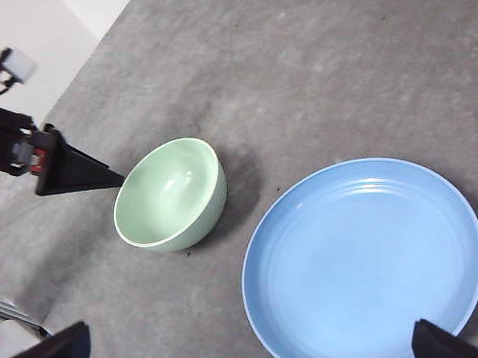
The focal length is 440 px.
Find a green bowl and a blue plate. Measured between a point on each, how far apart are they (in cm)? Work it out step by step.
Green bowl: at (171, 192), depth ≈ 53.7 cm
Blue plate: at (365, 268), depth ≈ 37.1 cm
Offset in the image plane ≈ 20.9 cm
Depth offset = 53.7 − 37.1 = 16.6 cm
Total distance = √(offset in the image plane² + depth offset²) = √(20.9² + 16.6²) = 26.7 cm
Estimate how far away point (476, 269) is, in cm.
31.4
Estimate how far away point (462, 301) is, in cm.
31.4
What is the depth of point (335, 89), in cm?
49.3
